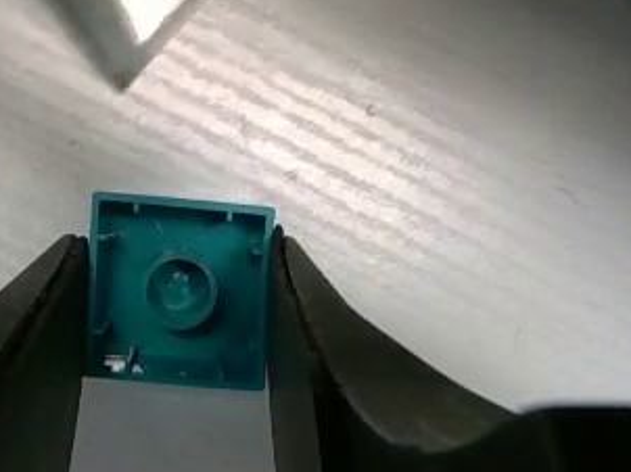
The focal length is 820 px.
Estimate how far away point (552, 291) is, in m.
0.17
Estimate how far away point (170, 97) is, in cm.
16.5
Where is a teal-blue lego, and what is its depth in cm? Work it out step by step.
Pixel: (178, 299)
Edges: (172, 384), (185, 200)
Size in pixels = √((185 − 172)² + (384 − 200)²) = 184 px
Actual size ≈ 3.2 cm
Depth = focal length × actual size / size in pixels = 820 × 3.2 / 184 = 14.3 cm
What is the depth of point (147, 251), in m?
0.14
